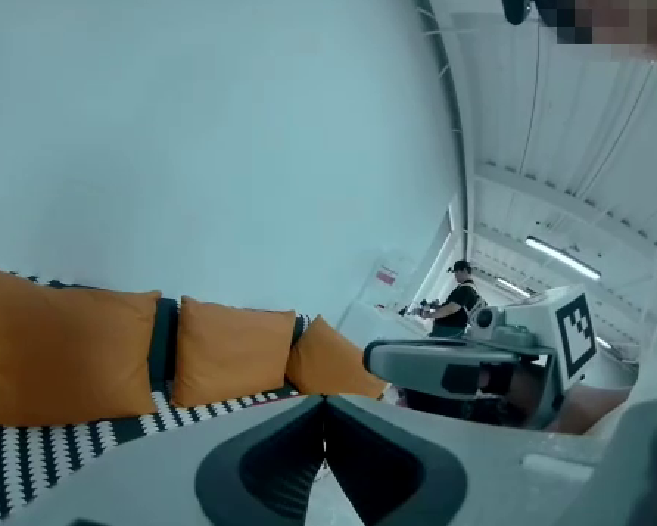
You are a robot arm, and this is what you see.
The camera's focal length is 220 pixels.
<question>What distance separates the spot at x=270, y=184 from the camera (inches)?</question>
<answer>33.9 in</answer>
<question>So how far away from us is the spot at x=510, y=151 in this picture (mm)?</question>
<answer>1919 mm</answer>
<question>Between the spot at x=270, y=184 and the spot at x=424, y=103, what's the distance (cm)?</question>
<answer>143.9 cm</answer>
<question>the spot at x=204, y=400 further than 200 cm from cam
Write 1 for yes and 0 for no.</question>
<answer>0</answer>
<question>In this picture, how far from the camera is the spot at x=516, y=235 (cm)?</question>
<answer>334.7 cm</answer>
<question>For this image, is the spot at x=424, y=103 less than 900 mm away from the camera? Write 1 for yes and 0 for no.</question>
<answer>0</answer>
